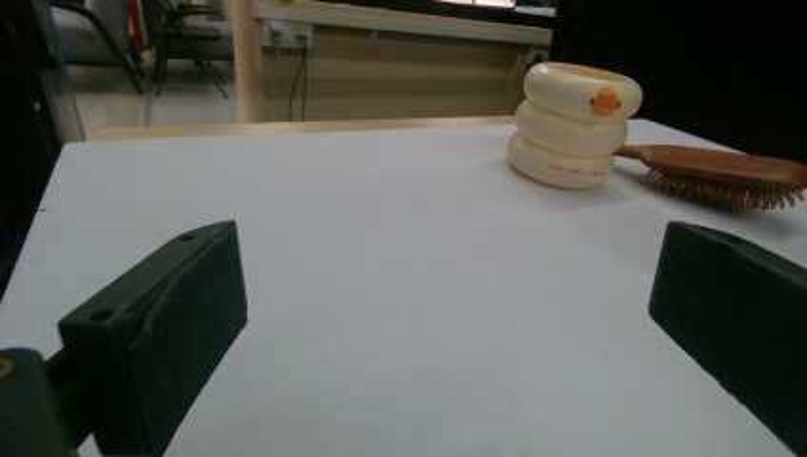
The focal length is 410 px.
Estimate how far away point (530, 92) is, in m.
0.367
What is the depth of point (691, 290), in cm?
8.5
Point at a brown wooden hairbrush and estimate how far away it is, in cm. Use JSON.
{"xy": [726, 176], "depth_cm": 37.3}
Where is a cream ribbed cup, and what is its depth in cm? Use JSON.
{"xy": [573, 122], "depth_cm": 36.0}
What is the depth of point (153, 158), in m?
0.352
